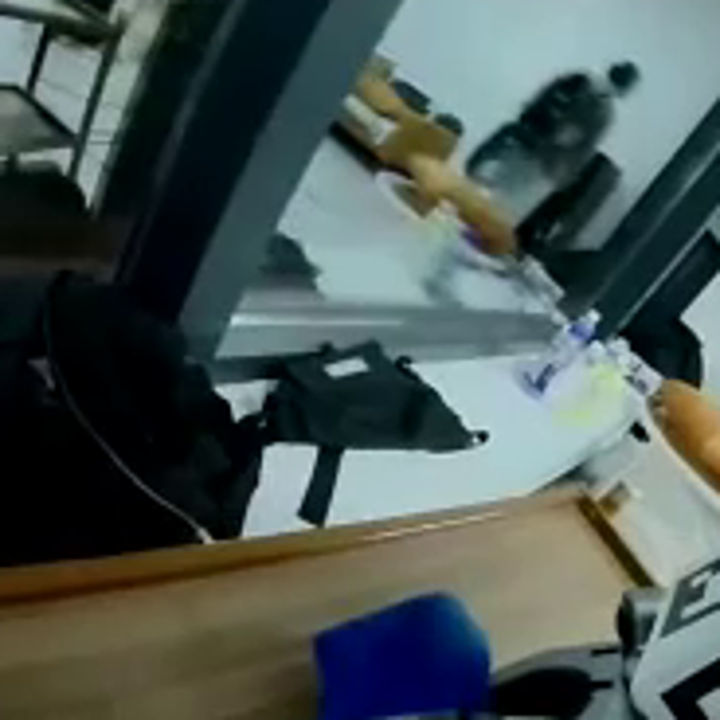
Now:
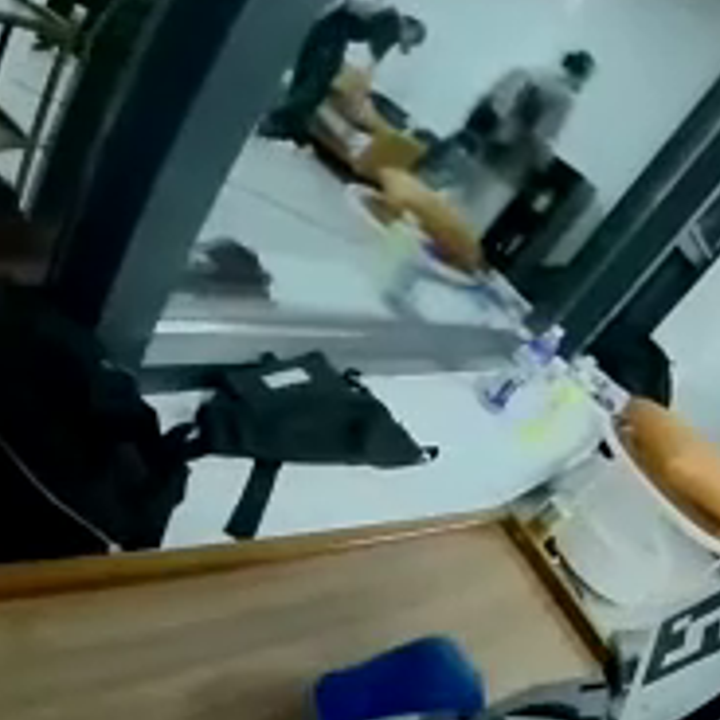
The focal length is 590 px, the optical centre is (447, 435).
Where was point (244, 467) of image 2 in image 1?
[310, 454]
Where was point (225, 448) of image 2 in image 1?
[291, 435]
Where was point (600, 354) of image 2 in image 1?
[633, 336]
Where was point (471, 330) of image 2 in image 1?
[507, 315]
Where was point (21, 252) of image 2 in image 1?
[88, 251]
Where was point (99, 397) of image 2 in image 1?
[183, 390]
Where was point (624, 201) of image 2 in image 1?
[654, 185]
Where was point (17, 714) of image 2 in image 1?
[197, 685]
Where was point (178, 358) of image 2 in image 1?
[243, 349]
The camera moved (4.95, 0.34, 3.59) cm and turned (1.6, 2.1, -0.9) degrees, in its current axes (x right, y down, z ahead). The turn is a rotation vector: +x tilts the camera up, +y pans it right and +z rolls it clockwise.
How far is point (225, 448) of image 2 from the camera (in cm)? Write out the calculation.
Same point in image 1: (291, 435)
Lens distortion: too large to triangulate
Depth: about 75.8 cm
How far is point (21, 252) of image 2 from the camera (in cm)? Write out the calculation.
Same point in image 1: (88, 251)
Lens distortion: too large to triangulate
Depth: about 60.5 cm
